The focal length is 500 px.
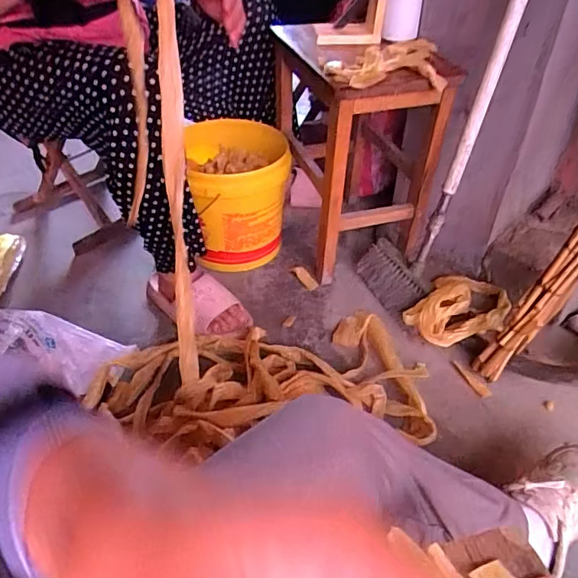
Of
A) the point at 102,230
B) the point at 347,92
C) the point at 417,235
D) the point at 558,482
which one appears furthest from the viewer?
the point at 102,230

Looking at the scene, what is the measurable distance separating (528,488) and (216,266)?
70.8cm

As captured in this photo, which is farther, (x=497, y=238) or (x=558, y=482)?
(x=497, y=238)

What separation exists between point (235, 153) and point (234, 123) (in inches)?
3.28

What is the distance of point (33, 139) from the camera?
874mm

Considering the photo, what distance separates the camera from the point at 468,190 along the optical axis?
3.287 feet

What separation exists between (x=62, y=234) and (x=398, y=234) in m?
0.775

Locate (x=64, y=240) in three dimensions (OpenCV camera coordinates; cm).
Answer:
(-51.7, -11.2, 114.1)

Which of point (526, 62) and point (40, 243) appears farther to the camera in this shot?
point (40, 243)

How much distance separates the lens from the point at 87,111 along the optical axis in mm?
743

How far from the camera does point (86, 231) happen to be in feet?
3.739

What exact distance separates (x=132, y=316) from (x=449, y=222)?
68.2 cm

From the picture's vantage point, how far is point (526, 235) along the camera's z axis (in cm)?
101.4

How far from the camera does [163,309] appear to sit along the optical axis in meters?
0.956

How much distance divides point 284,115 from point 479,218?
480 mm

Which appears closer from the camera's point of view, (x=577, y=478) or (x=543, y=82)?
(x=577, y=478)

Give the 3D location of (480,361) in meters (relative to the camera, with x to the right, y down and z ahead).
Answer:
(0.331, 0.125, 0.857)

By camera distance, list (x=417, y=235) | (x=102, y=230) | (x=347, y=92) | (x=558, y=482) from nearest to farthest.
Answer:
(x=558, y=482) < (x=347, y=92) < (x=417, y=235) < (x=102, y=230)

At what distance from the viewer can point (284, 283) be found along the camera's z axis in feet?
3.481

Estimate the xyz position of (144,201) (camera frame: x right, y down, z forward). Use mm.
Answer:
(-233, -142, 801)

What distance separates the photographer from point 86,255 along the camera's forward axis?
1.100m

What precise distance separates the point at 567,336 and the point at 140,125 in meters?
0.842

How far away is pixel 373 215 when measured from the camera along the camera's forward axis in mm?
975
